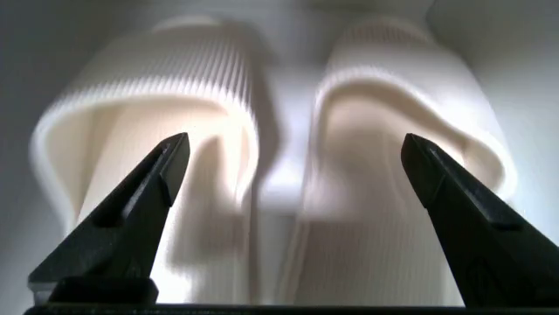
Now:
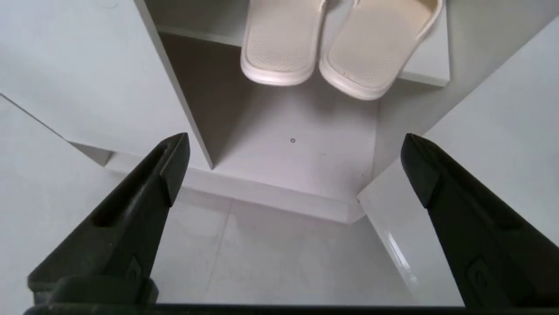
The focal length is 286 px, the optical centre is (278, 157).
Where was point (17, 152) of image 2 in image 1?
out of view
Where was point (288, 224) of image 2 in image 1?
out of view
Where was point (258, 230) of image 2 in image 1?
out of view
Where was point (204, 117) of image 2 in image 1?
out of view
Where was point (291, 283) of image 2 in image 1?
out of view
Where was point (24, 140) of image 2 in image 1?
out of view
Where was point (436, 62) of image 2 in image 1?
out of view
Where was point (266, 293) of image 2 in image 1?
out of view
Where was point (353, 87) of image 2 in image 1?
out of view
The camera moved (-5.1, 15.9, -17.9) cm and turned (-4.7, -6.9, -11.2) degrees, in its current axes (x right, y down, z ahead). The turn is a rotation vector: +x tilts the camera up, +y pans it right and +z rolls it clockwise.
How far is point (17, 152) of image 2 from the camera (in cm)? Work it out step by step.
In image 1: out of view, so can't triangulate
Estimated depth: about 55.2 cm
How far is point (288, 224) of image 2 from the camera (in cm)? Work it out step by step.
In image 1: out of view, so can't triangulate
Estimated depth: about 50.1 cm
